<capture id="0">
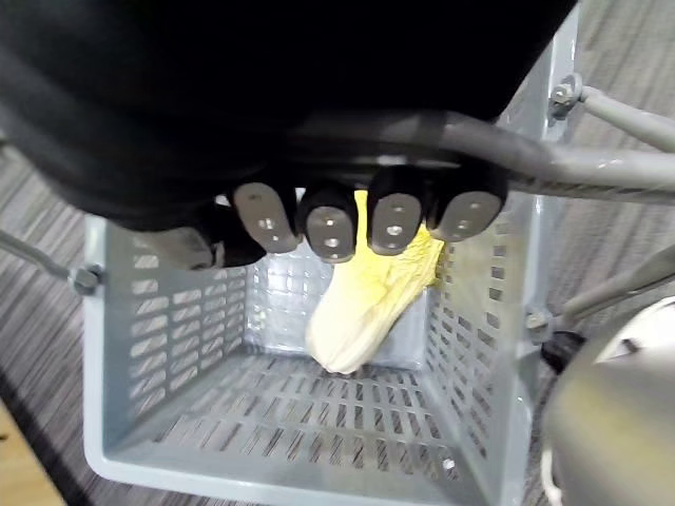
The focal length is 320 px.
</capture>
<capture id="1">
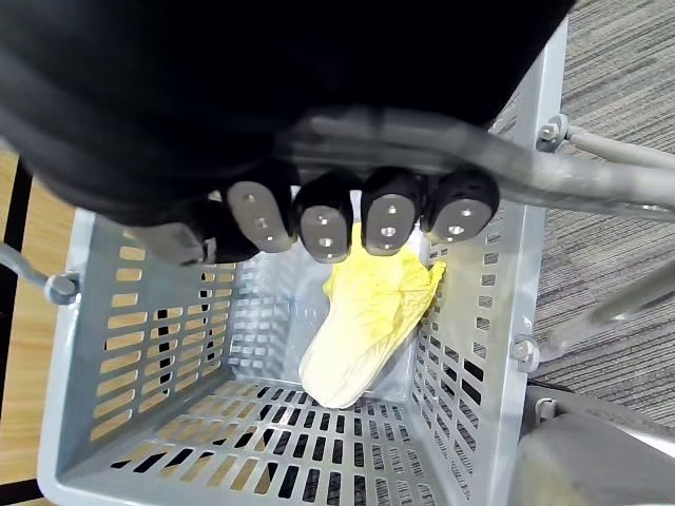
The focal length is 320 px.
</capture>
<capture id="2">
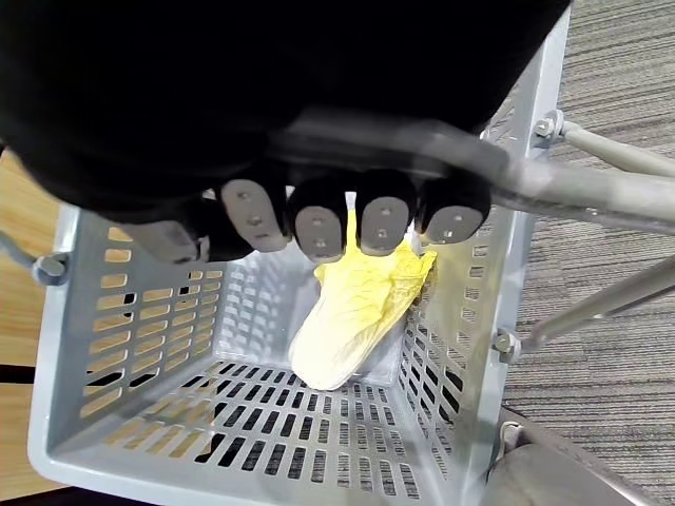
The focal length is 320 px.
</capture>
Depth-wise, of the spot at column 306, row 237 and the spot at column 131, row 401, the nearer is the spot at column 306, row 237.
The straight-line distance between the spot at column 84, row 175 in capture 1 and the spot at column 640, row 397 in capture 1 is 0.752m.
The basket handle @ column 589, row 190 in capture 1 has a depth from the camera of 0.074m.
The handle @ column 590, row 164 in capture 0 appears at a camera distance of 0.073m.
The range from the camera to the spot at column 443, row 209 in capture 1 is 0.076m.
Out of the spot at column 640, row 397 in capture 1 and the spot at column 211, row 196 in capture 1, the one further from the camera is the spot at column 640, row 397 in capture 1.
